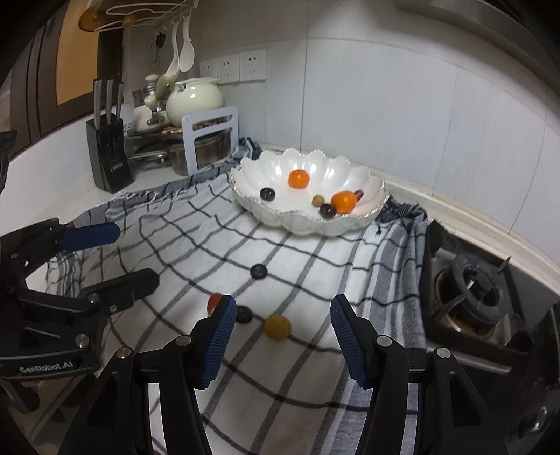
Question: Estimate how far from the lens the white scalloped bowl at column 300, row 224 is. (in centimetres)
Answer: I'd say 28.0 cm.

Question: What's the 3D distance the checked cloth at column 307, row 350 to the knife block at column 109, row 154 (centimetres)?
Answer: Straight line: 63.8 cm.

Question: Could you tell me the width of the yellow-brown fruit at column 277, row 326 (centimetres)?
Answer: The yellow-brown fruit at column 277, row 326: about 2.9 cm.

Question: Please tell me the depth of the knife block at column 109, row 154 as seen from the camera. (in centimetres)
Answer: The depth is 40.5 cm.

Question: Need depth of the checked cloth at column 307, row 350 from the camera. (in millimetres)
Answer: Roughly 196 mm.

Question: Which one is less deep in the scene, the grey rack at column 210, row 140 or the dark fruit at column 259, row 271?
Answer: The dark fruit is closer to the camera.

